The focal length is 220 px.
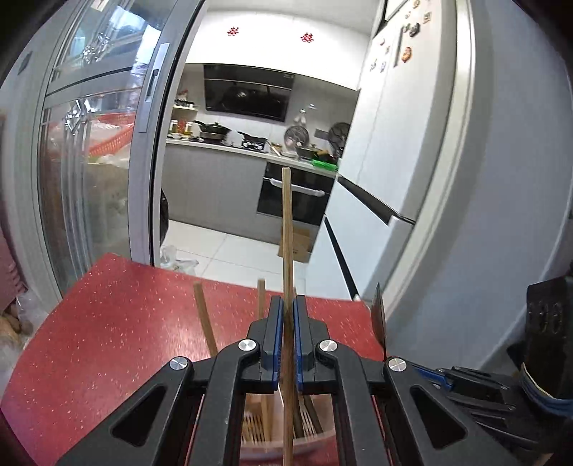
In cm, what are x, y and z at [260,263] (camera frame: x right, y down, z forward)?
(-23.0, 14.9, 175.9)

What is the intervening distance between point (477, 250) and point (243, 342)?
1.892ft

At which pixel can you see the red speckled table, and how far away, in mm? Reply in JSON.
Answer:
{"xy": [118, 323], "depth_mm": 316}

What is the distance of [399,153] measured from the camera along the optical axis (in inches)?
22.42

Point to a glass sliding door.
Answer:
[90,161]

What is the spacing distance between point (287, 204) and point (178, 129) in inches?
96.25

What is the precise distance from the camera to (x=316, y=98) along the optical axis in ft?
6.286

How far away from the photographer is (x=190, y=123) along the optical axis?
1941 mm

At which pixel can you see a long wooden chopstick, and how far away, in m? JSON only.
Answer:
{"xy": [287, 229], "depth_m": 0.146}

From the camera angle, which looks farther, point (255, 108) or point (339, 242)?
point (255, 108)

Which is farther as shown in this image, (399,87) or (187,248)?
(187,248)

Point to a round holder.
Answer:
[319,442]

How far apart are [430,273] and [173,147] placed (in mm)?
2131

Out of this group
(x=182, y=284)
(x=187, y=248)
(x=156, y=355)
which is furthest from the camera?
(x=187, y=248)

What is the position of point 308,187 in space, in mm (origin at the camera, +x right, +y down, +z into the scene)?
(172, -493, 1855)

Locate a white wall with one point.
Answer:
[483, 215]

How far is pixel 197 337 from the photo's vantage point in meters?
0.366

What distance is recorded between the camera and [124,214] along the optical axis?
1.828 feet

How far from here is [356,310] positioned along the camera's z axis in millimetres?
561

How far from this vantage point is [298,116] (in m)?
2.016

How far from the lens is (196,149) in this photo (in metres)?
1.732

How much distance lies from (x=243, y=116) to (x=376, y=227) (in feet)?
6.611
